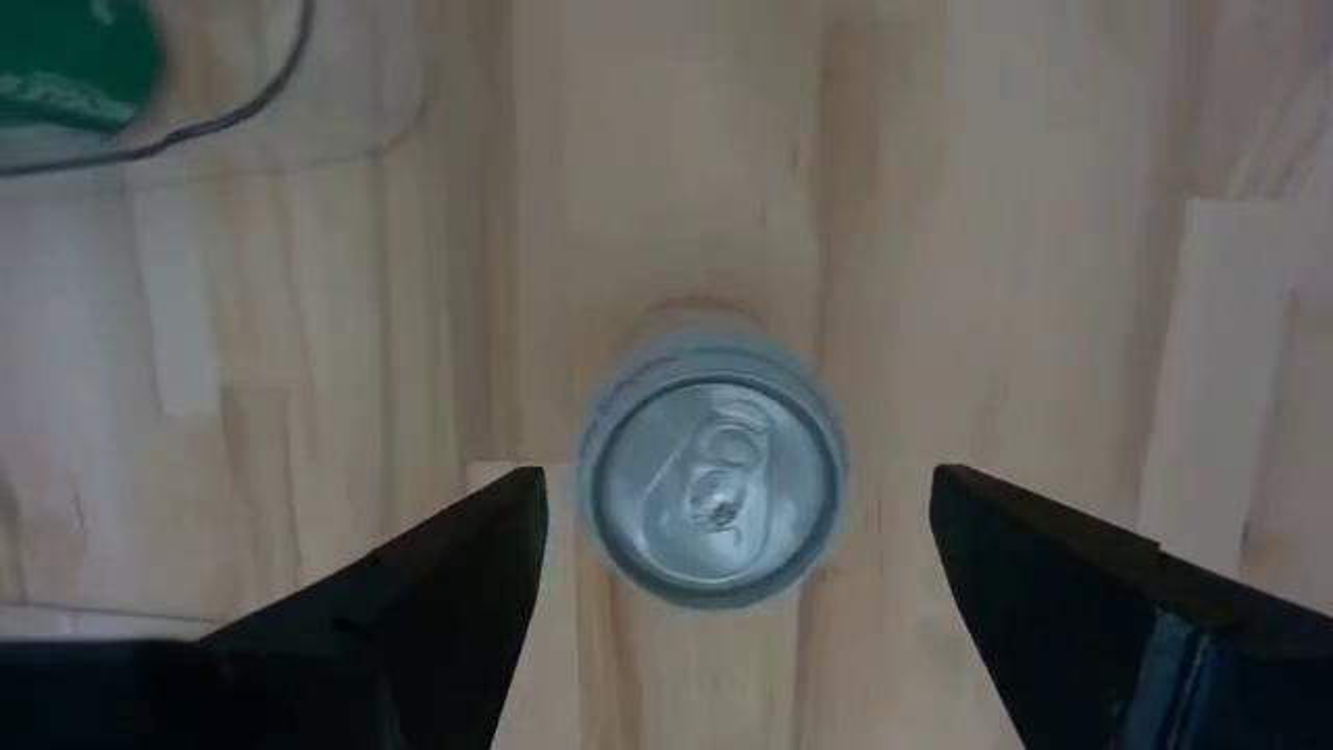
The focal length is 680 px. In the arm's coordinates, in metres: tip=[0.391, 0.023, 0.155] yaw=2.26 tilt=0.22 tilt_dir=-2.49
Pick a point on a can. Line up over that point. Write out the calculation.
Can: at (711, 471)
Going straight down, the gripper lands at: (718, 451)
Error right in the image ≈ -0.001 m
Error up in the image ≈ -0.004 m
Image right, in the arm's axes = (cos(yaw), sin(yaw)) = (cos(2.26), sin(2.26)) = (-0.636, 0.772)
Image up, in the arm's axes = (-sin(yaw), cos(yaw)) = (-0.772, -0.636)
Move = error right × image right + error up × image up = -0.001 × (-0.636, 0.772) + (-0.004) × (-0.772, -0.636) = (0.004, 0.002) m
New position = tip + move = (0.391, 0.023) + (0.004, 0.002) = (0.395, 0.025) m
Distance to move = √(0.004² + 0.002²) = 0.004 m
Lined up to begin with (within 0.02 m)? 0.004 < 0.02, so yes
